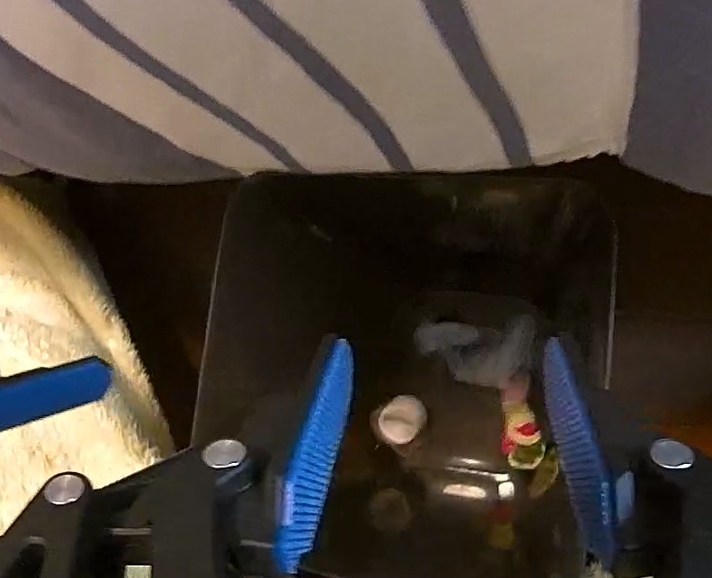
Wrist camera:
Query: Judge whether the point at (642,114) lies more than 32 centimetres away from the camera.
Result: no
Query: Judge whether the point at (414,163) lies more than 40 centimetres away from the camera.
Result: no
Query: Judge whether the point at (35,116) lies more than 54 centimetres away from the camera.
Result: no
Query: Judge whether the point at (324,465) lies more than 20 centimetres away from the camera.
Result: no
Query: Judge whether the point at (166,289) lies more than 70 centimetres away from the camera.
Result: no
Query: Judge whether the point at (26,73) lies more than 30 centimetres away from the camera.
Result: no
